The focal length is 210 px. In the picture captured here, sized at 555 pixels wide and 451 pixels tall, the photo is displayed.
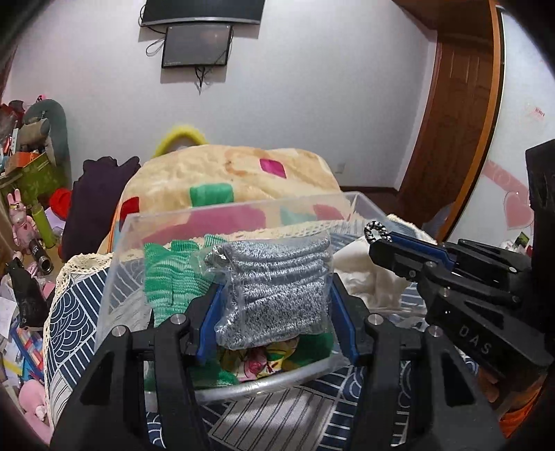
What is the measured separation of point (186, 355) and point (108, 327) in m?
0.074

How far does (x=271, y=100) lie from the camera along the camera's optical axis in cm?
125.3

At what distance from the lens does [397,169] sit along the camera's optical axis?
6.689ft

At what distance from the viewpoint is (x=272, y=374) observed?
0.103 m

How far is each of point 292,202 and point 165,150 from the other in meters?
1.309

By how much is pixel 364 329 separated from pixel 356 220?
0.194 meters

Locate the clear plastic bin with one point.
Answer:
(239,211)

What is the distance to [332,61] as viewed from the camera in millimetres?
1167

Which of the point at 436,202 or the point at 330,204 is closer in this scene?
the point at 330,204

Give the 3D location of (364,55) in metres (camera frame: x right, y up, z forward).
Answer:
(0.675, 1.322, 1.172)

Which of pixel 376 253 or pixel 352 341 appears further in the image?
pixel 376 253

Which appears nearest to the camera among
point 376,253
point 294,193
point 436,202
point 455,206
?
point 376,253

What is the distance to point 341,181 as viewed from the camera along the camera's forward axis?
1.882 meters

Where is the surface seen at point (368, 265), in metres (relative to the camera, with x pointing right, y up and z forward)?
(0.079, -0.036, 0.173)

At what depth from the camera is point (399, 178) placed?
2085 millimetres

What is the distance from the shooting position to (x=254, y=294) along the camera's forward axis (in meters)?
0.096

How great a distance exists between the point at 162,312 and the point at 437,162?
225.2cm

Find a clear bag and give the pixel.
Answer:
[274,291]

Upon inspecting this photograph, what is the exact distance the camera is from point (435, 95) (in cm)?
137.2
